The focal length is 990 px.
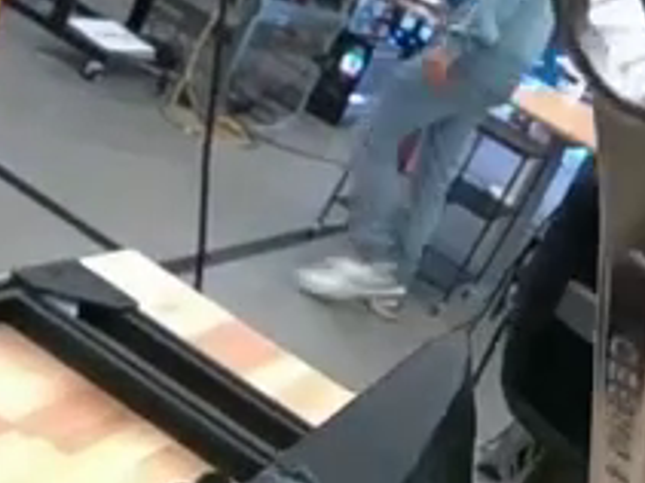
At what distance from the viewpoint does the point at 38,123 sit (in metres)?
3.847

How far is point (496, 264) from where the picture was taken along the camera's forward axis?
13.720 ft

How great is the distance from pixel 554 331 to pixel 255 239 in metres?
3.531

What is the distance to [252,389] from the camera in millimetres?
705

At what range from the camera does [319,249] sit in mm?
3977

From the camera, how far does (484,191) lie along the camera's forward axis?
13.550ft

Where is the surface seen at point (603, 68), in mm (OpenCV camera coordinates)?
(29, -18, 98)

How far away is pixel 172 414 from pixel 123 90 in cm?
417.6

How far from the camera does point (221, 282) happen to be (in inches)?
128.04

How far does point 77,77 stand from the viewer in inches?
178.44

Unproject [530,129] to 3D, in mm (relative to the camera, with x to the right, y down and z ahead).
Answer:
(830, -446, 3881)

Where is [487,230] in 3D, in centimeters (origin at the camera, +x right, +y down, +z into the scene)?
(69.0, -4.4, 408.8)

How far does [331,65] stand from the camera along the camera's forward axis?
5341mm

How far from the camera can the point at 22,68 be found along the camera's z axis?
4355mm

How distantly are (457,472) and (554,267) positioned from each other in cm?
13.8
